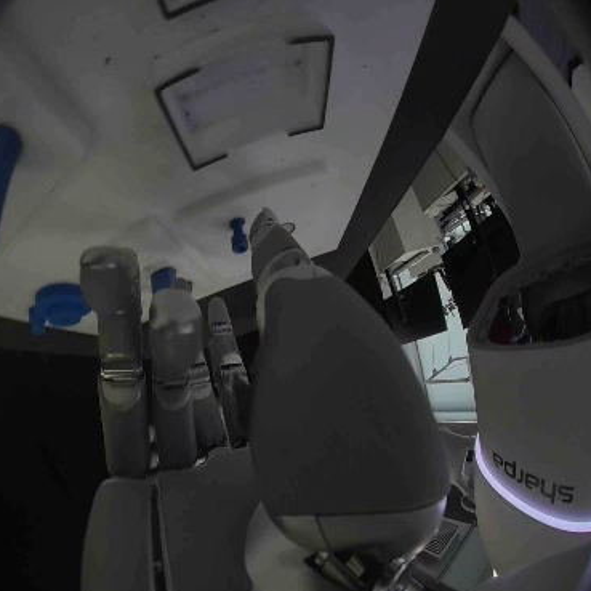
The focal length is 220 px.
measured depth of pixel (180, 192) (centimetres) = 12
pixel (426, 116) observed depth (centimetres) = 13
depth at pixel (210, 180) (centimetres) = 12
real distance pixel (210, 180) to pixel (141, 127) (centimetres) = 5
nearer the camera, pixel (389, 119) or pixel (226, 263) = pixel (389, 119)
